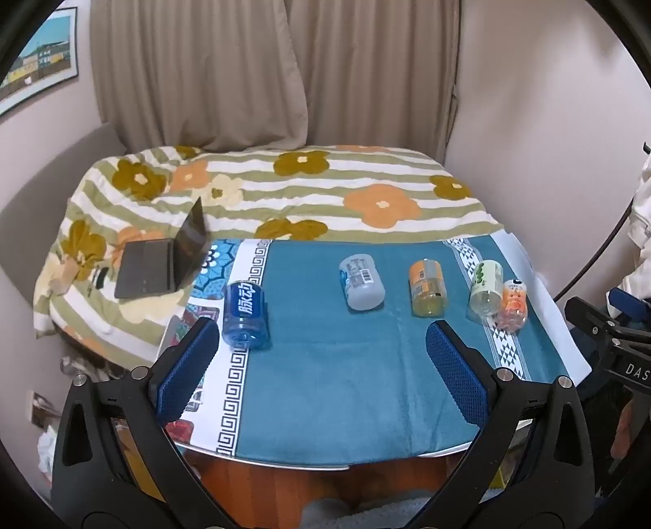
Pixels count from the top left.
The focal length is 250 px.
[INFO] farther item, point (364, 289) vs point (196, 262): Point (196, 262)
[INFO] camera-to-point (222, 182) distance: 106.6 centimetres
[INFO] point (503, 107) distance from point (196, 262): 144.8 centimetres
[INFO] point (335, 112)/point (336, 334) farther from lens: Point (335, 112)
